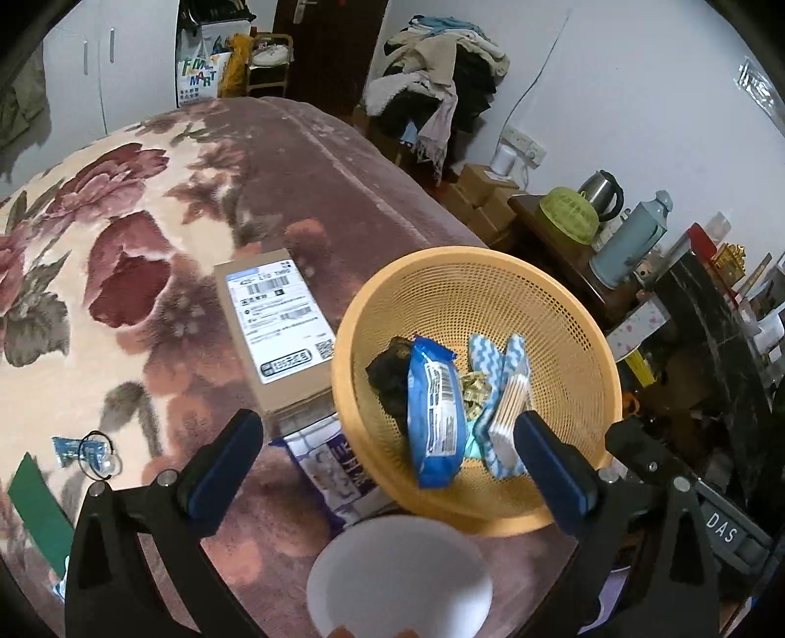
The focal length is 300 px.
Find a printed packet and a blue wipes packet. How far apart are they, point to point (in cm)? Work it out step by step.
Printed packet: pixel (334, 471), depth ≈ 24.5 cm
Blue wipes packet: pixel (437, 412), depth ≈ 22.0 cm
Offset across the image ≈ 10.7 cm
Depth offset = 24.5 − 22.0 = 2.5 cm
Straight-line distance = √(offset across the image² + depth offset²) = √(10.7² + 2.5²) = 11.0 cm
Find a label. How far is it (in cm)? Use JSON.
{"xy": [275, 329], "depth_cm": 25.3}
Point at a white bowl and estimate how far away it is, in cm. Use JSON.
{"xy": [398, 579], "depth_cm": 11.1}
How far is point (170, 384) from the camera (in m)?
0.257
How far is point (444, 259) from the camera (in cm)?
31.2
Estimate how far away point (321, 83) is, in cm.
164.5
